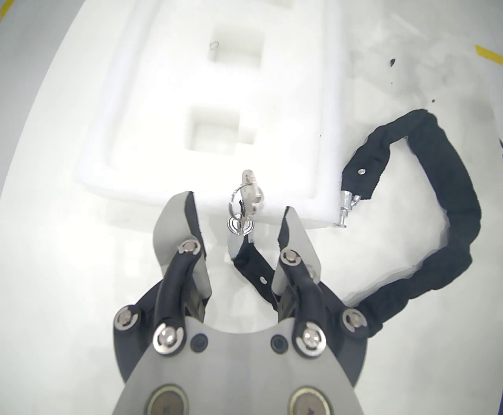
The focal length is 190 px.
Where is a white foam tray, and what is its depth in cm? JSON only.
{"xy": [187, 112], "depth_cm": 15.7}
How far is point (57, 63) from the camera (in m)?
0.19
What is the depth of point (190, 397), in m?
0.05
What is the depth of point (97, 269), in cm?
16.0
